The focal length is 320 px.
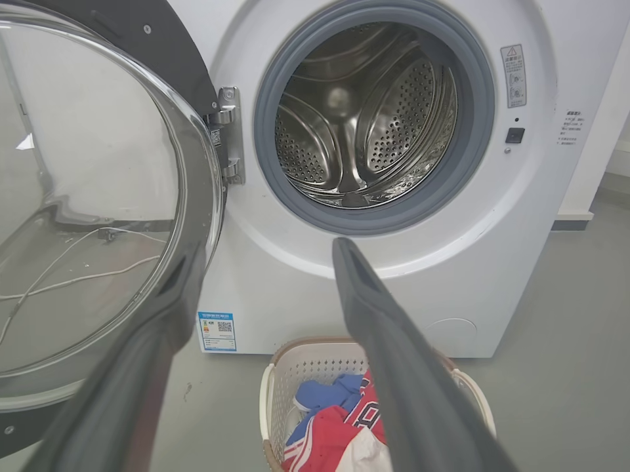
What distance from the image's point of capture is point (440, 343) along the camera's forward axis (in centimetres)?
67.5

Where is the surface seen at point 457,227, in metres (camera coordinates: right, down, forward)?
(0.234, -0.015, 0.555)

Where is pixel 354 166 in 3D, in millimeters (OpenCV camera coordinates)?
(99, -182, 852)

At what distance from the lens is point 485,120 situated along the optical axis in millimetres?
472

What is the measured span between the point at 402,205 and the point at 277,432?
401mm

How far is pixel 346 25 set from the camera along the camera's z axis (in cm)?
39.4

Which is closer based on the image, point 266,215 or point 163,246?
point 163,246

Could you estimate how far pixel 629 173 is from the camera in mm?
1609

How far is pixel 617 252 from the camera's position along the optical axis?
113.9cm

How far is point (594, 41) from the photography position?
16.09 inches

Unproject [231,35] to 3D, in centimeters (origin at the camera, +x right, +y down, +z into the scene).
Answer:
(-10.8, -26.1, 39.8)

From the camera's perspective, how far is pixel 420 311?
624 mm

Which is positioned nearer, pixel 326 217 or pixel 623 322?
pixel 326 217

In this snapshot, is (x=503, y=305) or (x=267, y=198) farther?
(x=503, y=305)

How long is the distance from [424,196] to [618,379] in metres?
0.607

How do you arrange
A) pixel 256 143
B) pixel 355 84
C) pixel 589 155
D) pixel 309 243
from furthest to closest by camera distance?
1. pixel 589 155
2. pixel 355 84
3. pixel 309 243
4. pixel 256 143

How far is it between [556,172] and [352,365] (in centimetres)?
44.7

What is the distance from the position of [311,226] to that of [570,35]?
0.425 m

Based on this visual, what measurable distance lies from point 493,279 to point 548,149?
0.232 m

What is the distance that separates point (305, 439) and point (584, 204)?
1.304 m

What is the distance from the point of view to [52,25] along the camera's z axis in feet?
0.676

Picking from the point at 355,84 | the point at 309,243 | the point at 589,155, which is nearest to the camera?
the point at 309,243

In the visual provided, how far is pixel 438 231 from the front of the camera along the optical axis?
21.99 inches
